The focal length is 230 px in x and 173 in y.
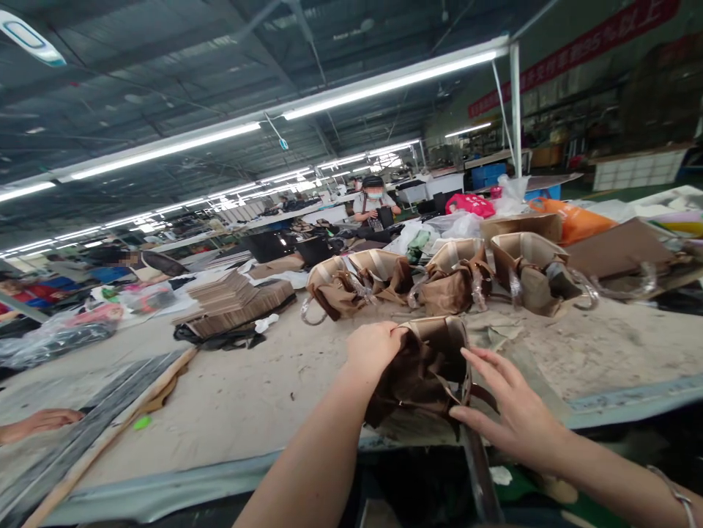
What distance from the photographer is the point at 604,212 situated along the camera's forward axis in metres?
0.822

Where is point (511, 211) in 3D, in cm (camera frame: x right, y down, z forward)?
(94.2, -41.2, 123.8)

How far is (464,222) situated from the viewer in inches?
34.89

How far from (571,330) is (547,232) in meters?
0.585

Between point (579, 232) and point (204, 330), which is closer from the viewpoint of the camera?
point (579, 232)

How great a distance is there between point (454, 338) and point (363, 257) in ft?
1.797

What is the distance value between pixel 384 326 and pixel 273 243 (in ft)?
4.137

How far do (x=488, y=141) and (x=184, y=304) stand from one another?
32.535 ft

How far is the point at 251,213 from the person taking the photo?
22.748ft

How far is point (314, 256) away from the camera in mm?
1378

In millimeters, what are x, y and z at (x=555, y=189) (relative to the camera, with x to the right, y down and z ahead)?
(1861, -914, 1878)

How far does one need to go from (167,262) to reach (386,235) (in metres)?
2.191

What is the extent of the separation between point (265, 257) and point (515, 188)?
5.586ft

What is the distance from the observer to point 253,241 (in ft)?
4.625

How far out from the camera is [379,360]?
306 millimetres

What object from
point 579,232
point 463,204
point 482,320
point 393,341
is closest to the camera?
point 393,341

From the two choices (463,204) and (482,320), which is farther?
(463,204)

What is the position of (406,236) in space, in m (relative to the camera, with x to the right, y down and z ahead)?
(0.222, -0.145, 0.896)

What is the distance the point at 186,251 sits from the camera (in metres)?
7.134

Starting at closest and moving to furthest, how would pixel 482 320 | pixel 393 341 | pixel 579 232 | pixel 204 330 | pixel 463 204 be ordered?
1. pixel 393 341
2. pixel 482 320
3. pixel 579 232
4. pixel 204 330
5. pixel 463 204

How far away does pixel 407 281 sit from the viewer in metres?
0.767

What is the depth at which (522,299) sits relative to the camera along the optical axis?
47.6cm
